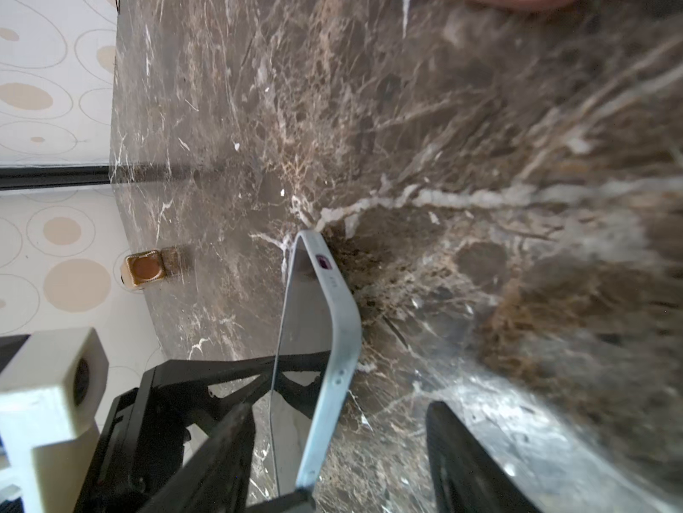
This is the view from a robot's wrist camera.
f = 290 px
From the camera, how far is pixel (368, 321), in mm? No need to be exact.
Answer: About 139 millimetres.
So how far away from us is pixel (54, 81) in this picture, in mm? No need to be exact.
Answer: About 422 millimetres.
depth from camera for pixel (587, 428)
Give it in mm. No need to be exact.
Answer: About 83 millimetres.
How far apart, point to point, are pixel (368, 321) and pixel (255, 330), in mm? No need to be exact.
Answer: About 132 millimetres.
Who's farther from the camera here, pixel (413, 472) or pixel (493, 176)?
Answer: Pixel (413, 472).
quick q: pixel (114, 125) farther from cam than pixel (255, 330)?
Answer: Yes.
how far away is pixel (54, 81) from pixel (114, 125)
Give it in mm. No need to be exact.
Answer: About 82 millimetres.
